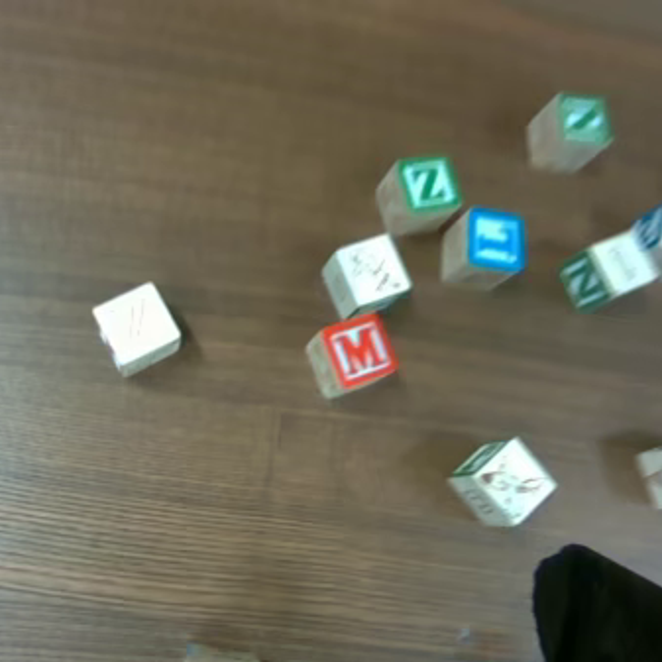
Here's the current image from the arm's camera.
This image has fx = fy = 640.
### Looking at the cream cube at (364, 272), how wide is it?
Approximately 1.5 inches.

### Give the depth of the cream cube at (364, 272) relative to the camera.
12.2 inches.

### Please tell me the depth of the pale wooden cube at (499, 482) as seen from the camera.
It's roughly 11.6 inches from the lens.

